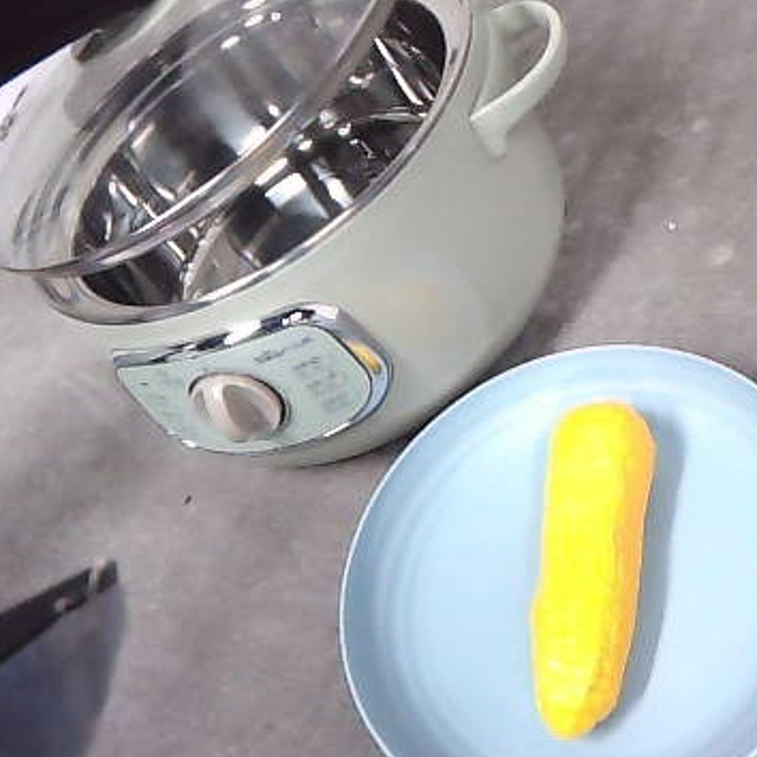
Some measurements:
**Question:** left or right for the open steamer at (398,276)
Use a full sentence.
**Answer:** In this image, the open steamer at (398,276) sits on the gripper's left.

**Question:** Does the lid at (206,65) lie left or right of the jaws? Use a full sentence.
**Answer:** With the gripper as reference, the lid at (206,65) sits to the left.

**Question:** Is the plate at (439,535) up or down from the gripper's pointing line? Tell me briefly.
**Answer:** It's down.

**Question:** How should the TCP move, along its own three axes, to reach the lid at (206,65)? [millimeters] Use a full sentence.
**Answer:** It's 128 mm to the left, 53 mm up and 415 mm forward.

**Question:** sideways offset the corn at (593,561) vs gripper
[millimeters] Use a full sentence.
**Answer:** The lateral offset of the corn at (593,561) from the gripper fingertips is 51 mm to the right.

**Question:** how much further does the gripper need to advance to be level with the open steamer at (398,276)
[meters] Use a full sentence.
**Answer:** Along where the gripper points, the separation between its tips and the open steamer at (398,276) is 0.268 m.

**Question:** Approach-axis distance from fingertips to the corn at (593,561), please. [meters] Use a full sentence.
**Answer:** Moving straight along its axis, the tool tip reaches the level of the corn at (593,561) after 0.189 m.

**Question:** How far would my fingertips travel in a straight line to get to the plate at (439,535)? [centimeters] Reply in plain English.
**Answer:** Straight-line range from the fingertips to the plate at (439,535): 28.9 cm.

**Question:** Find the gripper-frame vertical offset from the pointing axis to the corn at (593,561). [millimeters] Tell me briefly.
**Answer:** You'd move 108 mm down.

